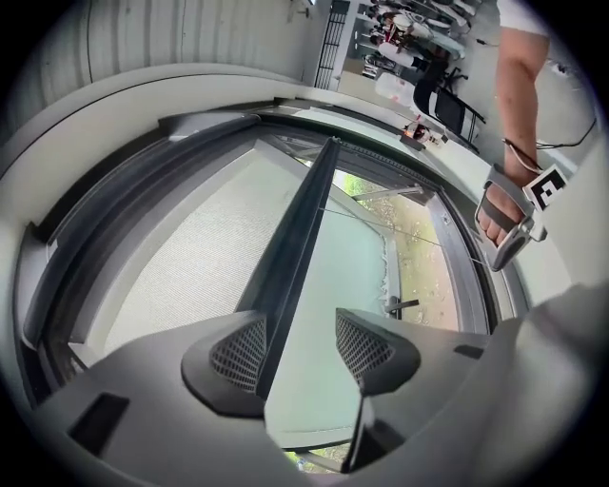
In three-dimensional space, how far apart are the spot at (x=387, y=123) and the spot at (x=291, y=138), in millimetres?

2564 millimetres

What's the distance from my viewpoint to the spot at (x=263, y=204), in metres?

0.405 metres

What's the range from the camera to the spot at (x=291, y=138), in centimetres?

47.2 centimetres

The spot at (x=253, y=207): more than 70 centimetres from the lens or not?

No

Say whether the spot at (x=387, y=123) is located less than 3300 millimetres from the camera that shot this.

Yes

